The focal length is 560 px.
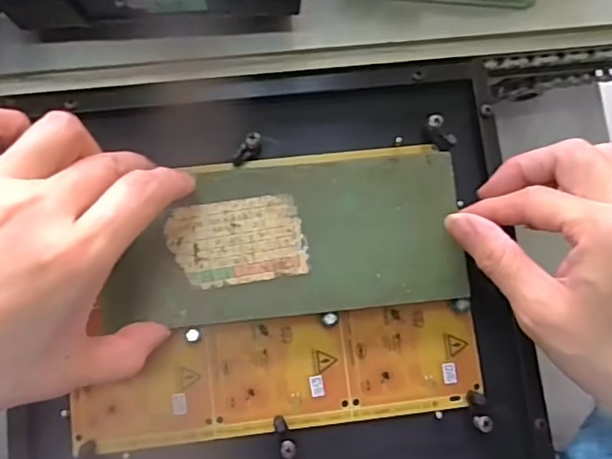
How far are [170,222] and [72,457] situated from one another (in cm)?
12.6

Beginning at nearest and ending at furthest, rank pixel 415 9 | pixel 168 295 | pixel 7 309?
pixel 7 309, pixel 168 295, pixel 415 9

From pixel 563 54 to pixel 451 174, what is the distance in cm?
11.6

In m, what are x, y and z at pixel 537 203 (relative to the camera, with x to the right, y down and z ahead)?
(0.107, -0.012, 0.262)

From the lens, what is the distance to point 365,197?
0.295 metres

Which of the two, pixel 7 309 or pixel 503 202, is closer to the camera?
pixel 7 309

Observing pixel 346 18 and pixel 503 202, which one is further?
pixel 346 18

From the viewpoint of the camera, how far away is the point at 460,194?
312mm

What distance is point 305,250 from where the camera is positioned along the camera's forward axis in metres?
0.288

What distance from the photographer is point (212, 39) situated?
0.318 m

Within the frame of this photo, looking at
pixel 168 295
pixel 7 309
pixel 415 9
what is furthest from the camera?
pixel 415 9

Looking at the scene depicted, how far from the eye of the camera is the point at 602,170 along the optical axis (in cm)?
26.1

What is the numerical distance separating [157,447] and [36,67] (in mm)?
212

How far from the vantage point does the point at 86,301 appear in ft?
0.683

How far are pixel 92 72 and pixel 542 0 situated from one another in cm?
25.8

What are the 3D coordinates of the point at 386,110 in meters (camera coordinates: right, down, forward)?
(0.046, -0.068, 0.321)

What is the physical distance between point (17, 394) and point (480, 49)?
29.6 cm

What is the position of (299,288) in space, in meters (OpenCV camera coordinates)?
(-0.003, 0.030, 0.285)

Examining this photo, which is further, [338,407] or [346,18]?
[346,18]

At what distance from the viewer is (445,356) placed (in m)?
0.297

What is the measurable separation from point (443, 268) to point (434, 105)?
9.4 cm

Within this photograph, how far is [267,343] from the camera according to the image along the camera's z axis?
288 millimetres

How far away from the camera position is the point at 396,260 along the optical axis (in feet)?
0.953
